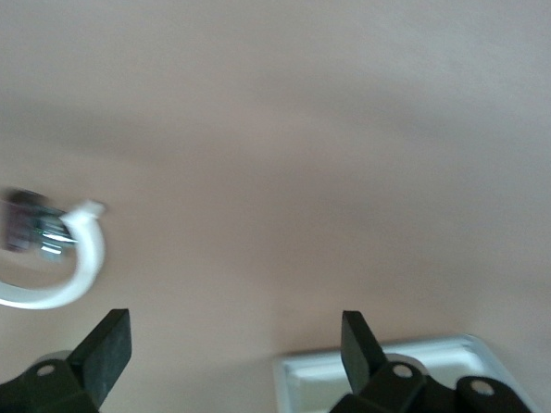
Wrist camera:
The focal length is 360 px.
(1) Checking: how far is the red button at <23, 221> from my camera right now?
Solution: The red button at <23, 221> sits about 36.2 centimeters away.
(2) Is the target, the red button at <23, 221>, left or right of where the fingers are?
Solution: Left, I think.
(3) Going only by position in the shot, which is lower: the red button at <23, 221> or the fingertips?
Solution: The fingertips are lower in the shot.
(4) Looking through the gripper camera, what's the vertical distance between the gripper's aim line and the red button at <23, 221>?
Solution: Nudge it 1.7 centimeters up.
